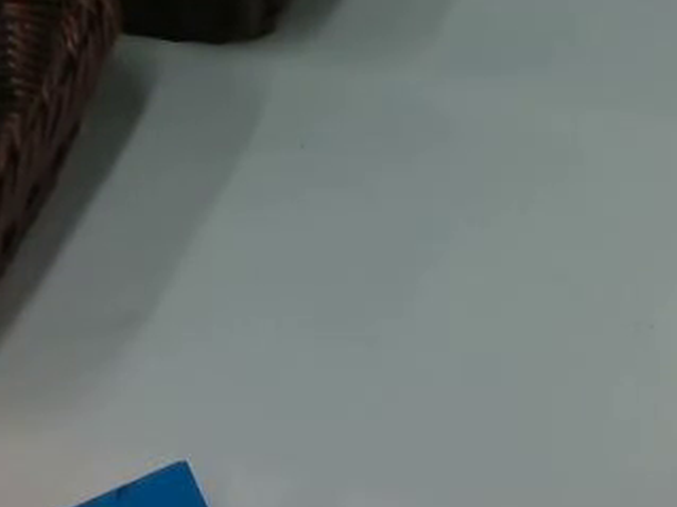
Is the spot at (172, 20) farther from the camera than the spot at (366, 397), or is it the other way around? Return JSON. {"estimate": "spot at (172, 20)"}
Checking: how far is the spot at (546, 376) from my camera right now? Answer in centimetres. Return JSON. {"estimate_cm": 46.7}
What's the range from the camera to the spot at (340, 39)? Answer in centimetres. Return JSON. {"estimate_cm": 60.2}
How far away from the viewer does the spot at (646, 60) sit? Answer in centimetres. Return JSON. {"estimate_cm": 57.7}
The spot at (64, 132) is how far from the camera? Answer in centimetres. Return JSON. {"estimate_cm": 49.7}
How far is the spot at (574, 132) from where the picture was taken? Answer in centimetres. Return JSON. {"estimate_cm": 55.0}
